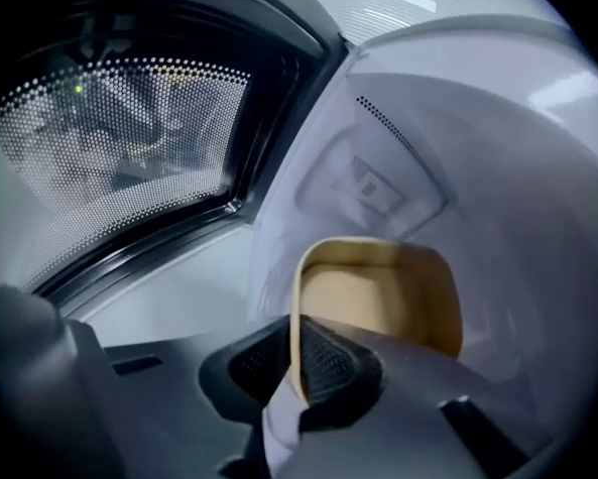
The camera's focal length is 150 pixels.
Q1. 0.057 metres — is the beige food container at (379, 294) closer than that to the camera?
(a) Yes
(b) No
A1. b

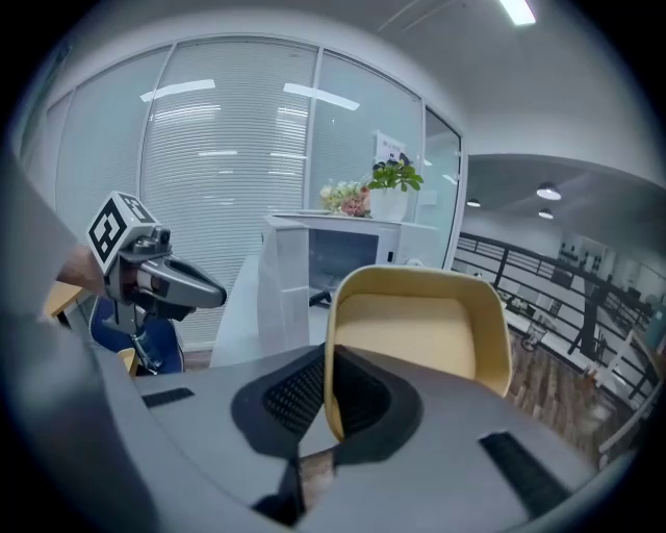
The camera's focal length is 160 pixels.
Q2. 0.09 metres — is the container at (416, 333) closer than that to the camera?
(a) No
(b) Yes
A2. a

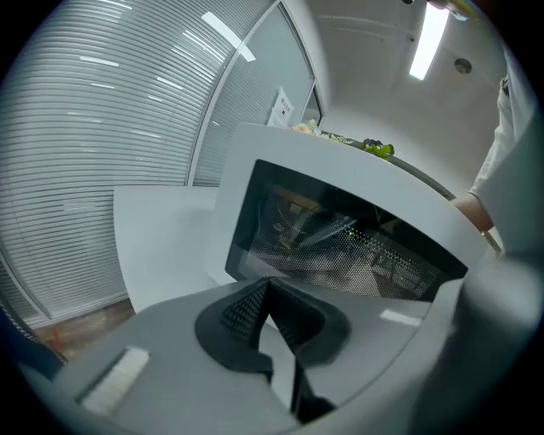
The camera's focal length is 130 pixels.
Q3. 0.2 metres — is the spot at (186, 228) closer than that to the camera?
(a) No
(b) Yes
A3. a

